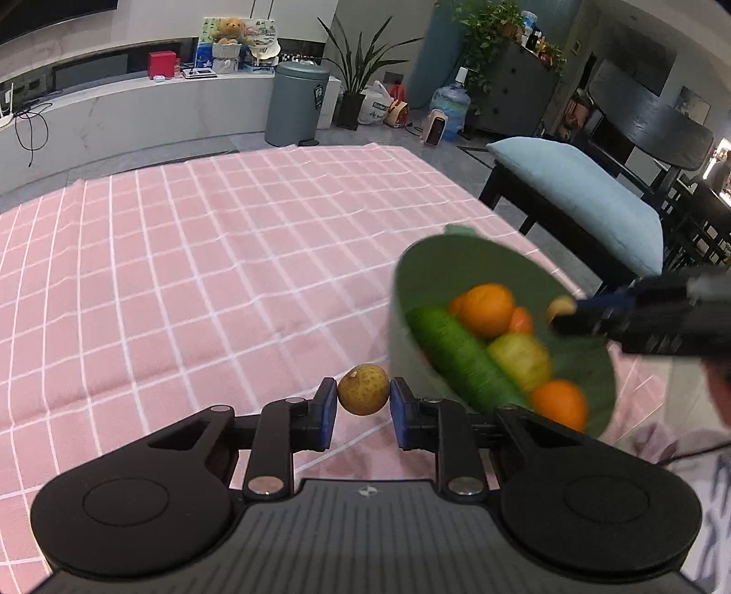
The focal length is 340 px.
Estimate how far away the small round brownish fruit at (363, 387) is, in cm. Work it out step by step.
True span ≈ 2.5 cm
Edge pixels: (363, 364), (363, 416)
Span in the image = 416 − 364 = 52 px
Distance = focal length × true span ÷ span in the image = 340 × 2.5 ÷ 52 = 16.3 cm
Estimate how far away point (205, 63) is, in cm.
119.8
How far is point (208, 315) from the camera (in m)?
0.247
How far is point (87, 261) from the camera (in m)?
0.242
